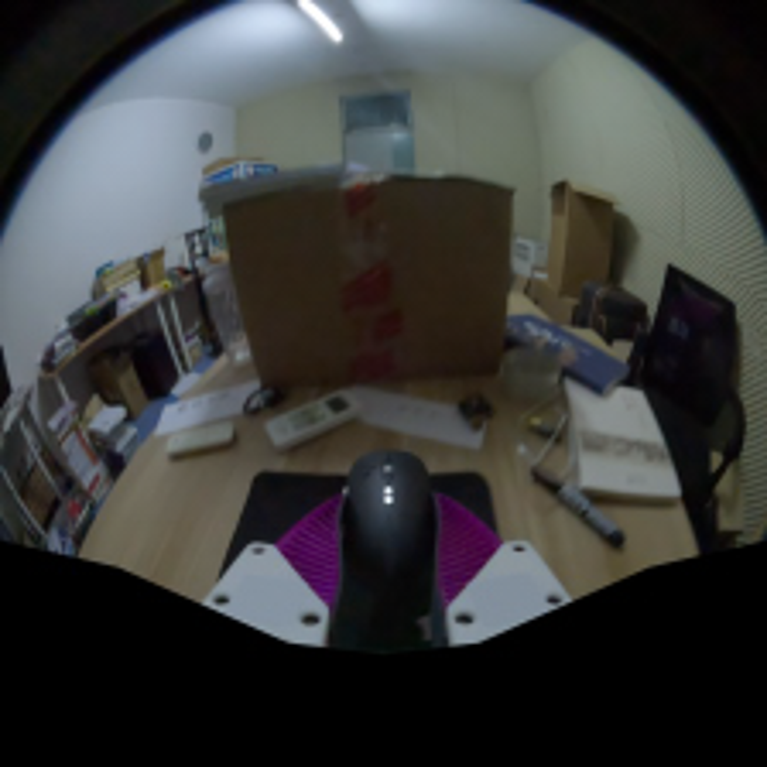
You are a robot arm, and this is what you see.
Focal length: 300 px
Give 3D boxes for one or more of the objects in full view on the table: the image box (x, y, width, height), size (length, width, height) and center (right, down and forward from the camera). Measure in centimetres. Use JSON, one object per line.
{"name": "black marker pen", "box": [531, 466, 92, 82], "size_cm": [14.6, 2.2, 1.7], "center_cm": [20.5, 13.0, 24.3]}

